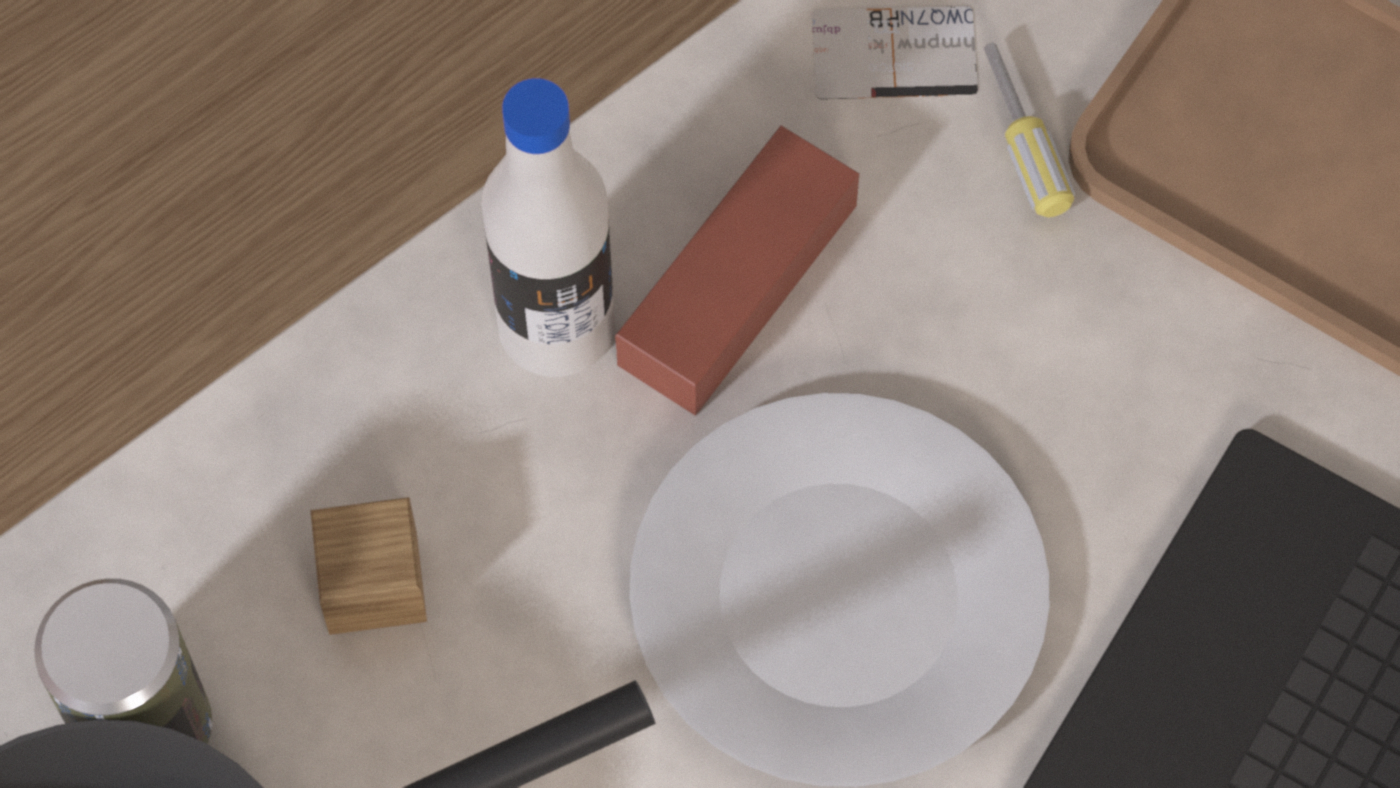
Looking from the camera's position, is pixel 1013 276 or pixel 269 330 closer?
pixel 1013 276

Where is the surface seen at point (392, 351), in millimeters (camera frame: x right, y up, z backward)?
(-157, 22, -1743)

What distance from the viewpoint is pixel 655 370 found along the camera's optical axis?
5.608 ft

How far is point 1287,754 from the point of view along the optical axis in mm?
1642

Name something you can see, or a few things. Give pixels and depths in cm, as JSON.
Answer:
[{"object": "card", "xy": [894, 52], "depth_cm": 181.2}, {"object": "can", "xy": [120, 659], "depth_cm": 154.7}]

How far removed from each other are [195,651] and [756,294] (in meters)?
0.33

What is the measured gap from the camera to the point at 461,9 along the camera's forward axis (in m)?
2.63

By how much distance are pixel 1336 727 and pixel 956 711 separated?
0.18 m

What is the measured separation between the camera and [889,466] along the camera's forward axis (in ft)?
5.60

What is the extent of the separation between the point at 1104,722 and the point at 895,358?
22.1 cm

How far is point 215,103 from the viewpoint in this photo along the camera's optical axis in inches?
102.31

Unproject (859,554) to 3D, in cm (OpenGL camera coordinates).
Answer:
(7.9, -8.0, -169.3)

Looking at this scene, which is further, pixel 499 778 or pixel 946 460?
pixel 946 460

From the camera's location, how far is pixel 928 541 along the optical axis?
169.5 cm

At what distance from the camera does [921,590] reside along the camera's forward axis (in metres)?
1.69

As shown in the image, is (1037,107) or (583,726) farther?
(1037,107)

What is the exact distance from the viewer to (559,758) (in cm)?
151.6

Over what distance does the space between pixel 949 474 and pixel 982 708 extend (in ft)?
0.41
